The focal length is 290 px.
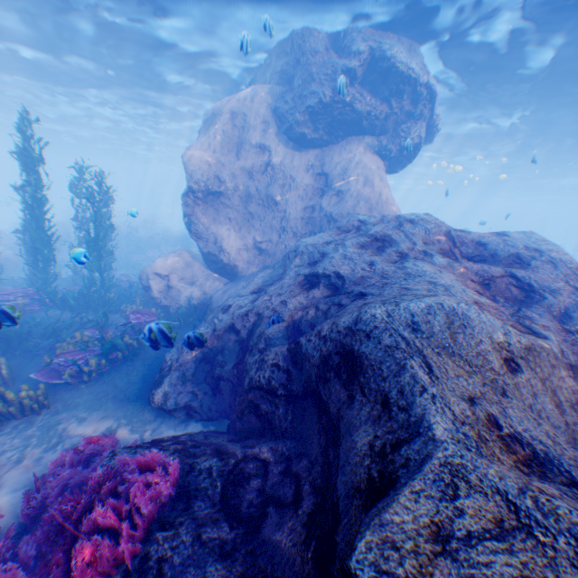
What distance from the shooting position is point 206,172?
1150cm

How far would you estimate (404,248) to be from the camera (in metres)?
6.63

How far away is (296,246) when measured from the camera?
29.3ft

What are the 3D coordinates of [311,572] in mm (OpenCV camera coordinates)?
(188, 2403, 2453)

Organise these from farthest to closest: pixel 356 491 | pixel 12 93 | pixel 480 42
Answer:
pixel 12 93 → pixel 480 42 → pixel 356 491

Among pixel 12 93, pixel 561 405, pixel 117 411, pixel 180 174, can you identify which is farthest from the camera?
pixel 180 174

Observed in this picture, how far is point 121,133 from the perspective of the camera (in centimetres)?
3312

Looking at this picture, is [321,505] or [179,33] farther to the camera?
[179,33]

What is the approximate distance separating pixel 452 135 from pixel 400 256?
22.9m

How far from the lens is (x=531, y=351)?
3273 millimetres

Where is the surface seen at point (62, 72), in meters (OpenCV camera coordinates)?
(-14.40, -13.76, 18.39)

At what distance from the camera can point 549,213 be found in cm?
7725

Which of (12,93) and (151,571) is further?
(12,93)

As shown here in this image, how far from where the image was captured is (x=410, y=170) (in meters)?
38.2

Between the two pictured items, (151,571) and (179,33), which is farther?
(179,33)

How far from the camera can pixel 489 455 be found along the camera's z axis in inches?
86.4

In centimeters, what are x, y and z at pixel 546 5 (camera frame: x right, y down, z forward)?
(853, -937, 956)

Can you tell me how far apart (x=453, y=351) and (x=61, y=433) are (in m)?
7.01

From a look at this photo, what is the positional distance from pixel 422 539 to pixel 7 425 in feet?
26.9

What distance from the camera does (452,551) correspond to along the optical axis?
5.49 feet

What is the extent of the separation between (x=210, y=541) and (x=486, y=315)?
387cm

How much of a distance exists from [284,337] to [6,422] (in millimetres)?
6324

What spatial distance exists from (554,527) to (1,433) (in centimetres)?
873
